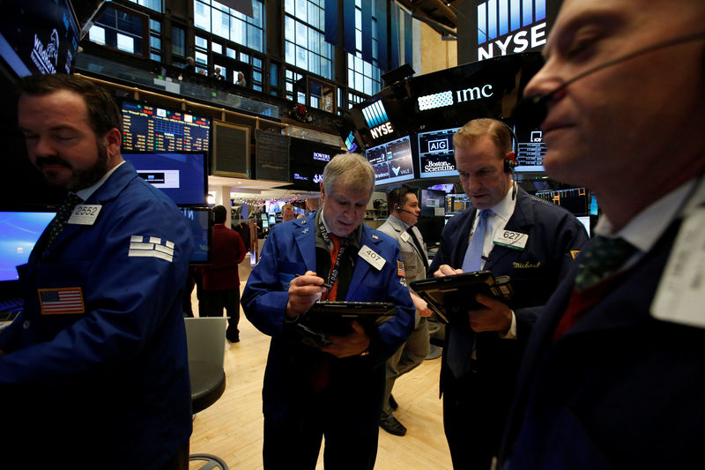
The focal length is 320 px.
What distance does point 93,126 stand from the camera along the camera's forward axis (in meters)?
1.12

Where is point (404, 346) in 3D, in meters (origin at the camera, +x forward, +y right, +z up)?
(2.87, 0.46, -1.00)

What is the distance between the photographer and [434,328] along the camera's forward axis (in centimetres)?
443

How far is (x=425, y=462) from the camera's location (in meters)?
2.20

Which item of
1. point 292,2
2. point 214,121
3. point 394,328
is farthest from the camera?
point 292,2

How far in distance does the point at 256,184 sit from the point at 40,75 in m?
6.28

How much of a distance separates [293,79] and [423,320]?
14.5 m

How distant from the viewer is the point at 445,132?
163 inches

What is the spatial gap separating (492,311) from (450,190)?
4.90 metres

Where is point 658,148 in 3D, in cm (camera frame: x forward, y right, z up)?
(42, 40, 11)

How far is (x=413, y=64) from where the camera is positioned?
9.17m

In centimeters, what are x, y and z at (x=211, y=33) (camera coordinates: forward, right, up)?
(1216, -534, 766)

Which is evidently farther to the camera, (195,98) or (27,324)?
(195,98)

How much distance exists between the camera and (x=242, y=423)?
8.54ft

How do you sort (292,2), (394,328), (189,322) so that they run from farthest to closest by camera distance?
(292,2), (189,322), (394,328)

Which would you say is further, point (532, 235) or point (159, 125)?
point (159, 125)

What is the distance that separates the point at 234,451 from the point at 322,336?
1783mm

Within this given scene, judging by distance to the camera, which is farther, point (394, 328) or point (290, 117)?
point (290, 117)

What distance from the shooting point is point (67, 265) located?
3.29 feet

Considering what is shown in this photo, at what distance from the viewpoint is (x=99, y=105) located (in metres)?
1.13

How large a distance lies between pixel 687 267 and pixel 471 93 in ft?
13.1

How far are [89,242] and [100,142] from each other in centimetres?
37

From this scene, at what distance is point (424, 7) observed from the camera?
25.1ft
